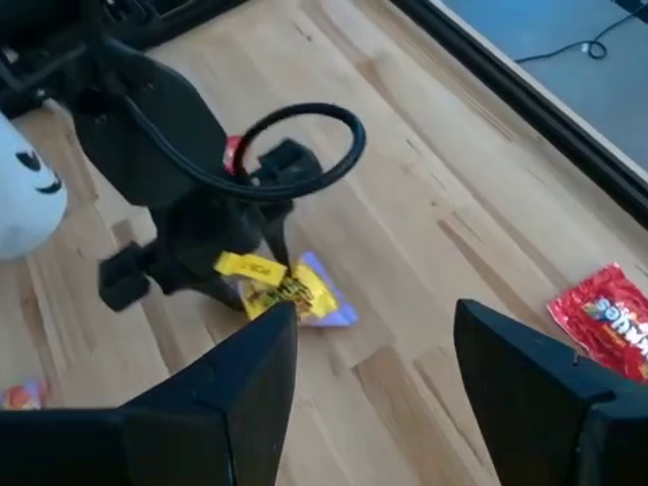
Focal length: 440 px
To reach the red candy packet located at [604, 311], the hand has to go right.
The forward distance from the fingertips along the gripper's axis to the red candy packet located at [604, 311] is 20.1 cm.
